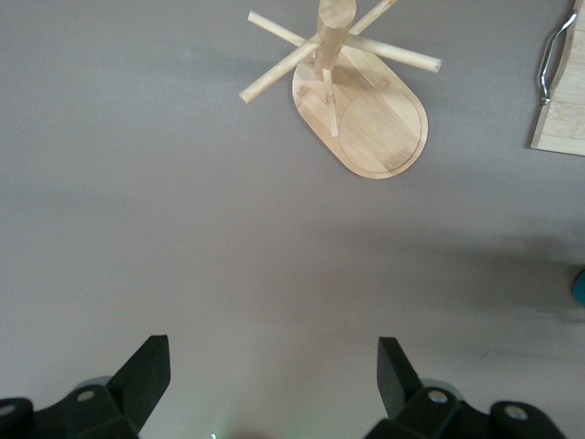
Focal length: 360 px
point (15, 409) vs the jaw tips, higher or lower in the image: lower
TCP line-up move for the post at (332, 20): right: 34 millimeters; up: 186 millimeters
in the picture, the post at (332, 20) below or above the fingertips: above
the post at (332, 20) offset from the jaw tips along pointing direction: 77 millimeters
